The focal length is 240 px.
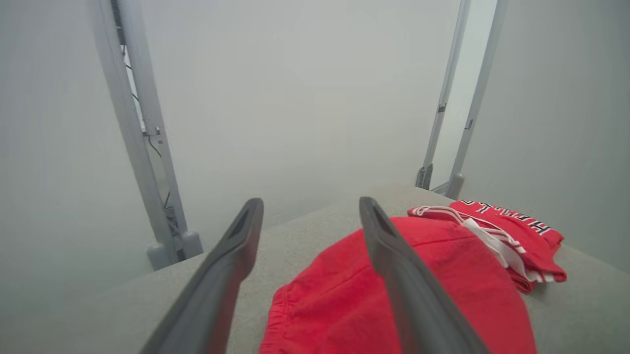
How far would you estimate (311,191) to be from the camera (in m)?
0.778

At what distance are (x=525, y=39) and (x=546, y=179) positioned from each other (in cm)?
44.7

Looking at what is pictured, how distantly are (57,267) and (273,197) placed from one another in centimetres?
47.5

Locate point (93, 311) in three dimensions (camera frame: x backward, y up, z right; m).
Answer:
(-0.259, -0.142, -0.249)

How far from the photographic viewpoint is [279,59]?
1.856 ft

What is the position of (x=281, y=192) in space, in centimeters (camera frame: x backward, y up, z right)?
(-70.9, -1.7, -9.6)

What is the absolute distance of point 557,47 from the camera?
2.142 ft

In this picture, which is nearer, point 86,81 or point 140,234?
point 86,81

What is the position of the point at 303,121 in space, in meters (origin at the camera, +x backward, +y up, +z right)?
(-0.665, 0.178, -0.030)

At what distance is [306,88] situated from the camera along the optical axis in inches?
24.85

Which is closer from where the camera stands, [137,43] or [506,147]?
[137,43]

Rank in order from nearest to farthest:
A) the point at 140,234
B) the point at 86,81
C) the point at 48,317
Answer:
the point at 48,317, the point at 86,81, the point at 140,234

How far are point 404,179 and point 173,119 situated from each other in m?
0.906

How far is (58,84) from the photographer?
1.185ft

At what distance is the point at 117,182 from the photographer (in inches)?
18.09

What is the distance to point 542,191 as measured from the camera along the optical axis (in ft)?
2.501

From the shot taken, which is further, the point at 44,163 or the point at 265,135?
the point at 265,135

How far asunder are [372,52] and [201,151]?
1.840ft

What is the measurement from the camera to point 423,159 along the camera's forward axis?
1.099m

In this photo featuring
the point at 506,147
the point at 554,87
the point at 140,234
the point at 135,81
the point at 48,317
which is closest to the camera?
the point at 48,317

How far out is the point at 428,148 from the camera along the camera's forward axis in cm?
106.7

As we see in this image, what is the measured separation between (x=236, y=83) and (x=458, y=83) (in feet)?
2.970

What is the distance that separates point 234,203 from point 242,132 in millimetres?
186
